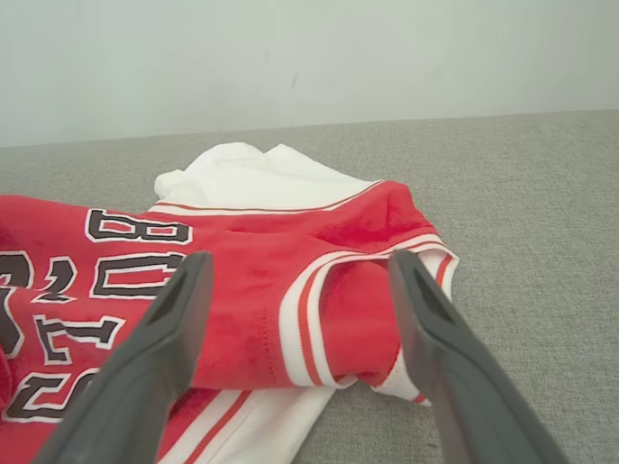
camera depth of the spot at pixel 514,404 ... 6.9cm
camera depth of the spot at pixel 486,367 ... 7.5cm
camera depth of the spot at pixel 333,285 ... 19.0cm
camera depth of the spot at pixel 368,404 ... 18.4cm
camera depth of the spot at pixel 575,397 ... 17.4cm
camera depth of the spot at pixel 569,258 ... 23.1cm
